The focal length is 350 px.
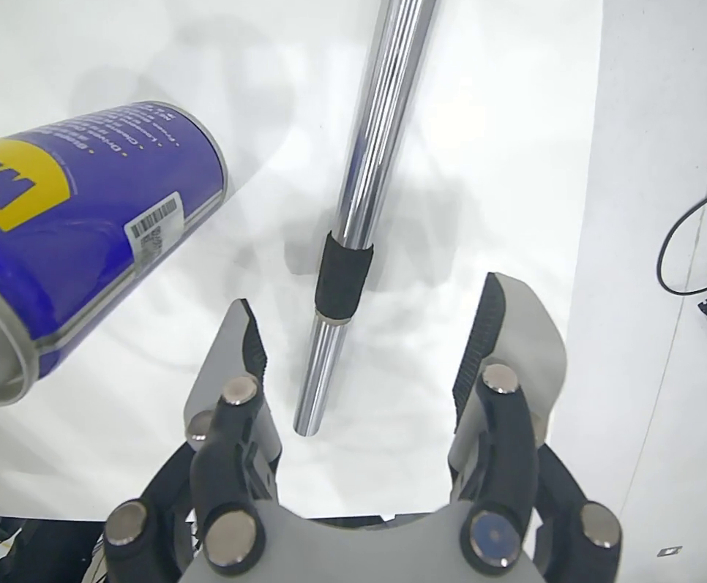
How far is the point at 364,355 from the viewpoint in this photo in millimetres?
184

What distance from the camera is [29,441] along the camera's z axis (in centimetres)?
27.0

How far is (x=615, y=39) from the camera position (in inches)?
21.22

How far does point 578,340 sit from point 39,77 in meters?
1.081

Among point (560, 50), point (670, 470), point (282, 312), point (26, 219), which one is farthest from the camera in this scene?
point (670, 470)

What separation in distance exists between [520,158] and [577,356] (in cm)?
102.3

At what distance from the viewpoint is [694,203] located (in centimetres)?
66.3

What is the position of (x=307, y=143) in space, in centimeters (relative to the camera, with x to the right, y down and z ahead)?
(-1.6, -5.1, 12.2)

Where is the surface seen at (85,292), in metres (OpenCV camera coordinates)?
(-0.053, 0.000, 0.073)

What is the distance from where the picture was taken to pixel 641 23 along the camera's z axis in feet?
1.698

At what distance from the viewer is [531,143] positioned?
0.371 ft

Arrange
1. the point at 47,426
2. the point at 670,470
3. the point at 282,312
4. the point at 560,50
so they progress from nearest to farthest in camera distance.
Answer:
the point at 560,50, the point at 282,312, the point at 47,426, the point at 670,470

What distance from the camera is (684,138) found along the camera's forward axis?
1.968 feet

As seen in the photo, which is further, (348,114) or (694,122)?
(694,122)

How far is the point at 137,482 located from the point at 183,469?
0.268m

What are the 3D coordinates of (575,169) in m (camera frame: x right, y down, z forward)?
(0.078, -0.042, 0.116)

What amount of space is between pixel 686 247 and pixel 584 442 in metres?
0.735

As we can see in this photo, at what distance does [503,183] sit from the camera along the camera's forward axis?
12.3cm

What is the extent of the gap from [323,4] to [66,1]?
0.079 m

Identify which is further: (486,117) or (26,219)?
(486,117)

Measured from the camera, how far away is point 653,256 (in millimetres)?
744

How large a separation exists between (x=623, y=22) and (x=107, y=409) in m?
0.864
